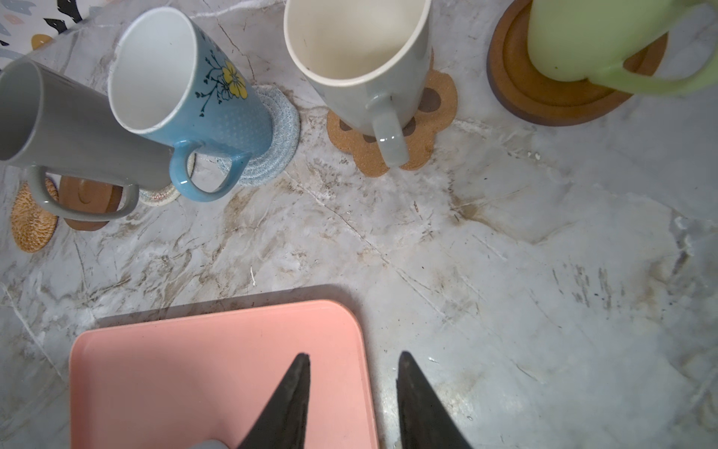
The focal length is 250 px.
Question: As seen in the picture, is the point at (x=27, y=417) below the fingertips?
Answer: Yes.

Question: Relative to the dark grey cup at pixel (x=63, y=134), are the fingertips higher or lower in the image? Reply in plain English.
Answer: In the image, the fingertips appear lower than the dark grey cup at pixel (x=63, y=134).

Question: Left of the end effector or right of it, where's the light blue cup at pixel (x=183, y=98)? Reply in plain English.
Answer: For alignment with the light blue cup at pixel (x=183, y=98), the direction of travel is left.

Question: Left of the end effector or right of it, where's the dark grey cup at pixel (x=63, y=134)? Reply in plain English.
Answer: For alignment with the dark grey cup at pixel (x=63, y=134), the direction of travel is left.

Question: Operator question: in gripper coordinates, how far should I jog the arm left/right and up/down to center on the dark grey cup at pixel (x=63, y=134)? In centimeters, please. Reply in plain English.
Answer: In the gripper's own frame, pointing the fingers straight at the dark grey cup at pixel (x=63, y=134) calls for a shift of 22.8cm left and 5.6cm up.

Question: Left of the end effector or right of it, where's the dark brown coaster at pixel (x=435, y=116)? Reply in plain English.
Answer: For alignment with the dark brown coaster at pixel (x=435, y=116), the direction of travel is right.

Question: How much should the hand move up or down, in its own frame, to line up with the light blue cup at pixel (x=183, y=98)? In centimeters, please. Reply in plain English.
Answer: The TCP, moving up or down in the gripper's own frame to center on the light blue cup at pixel (x=183, y=98), needs to go 8.1cm up.

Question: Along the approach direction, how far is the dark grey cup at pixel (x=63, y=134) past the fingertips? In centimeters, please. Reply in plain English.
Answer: The forward distance from the fingertips along the approach axis to the dark grey cup at pixel (x=63, y=134) is 14.9cm.

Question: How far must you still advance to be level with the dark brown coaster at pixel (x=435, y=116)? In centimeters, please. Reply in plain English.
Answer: The along-axis distance from the fingertips to the dark brown coaster at pixel (x=435, y=116) works out to 16.8cm.

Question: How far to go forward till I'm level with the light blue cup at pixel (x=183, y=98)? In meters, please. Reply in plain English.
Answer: Ignoring sideways offset, the light blue cup at pixel (x=183, y=98) is ahead of the fingertips along the gripper's pointing direction by 0.115m.

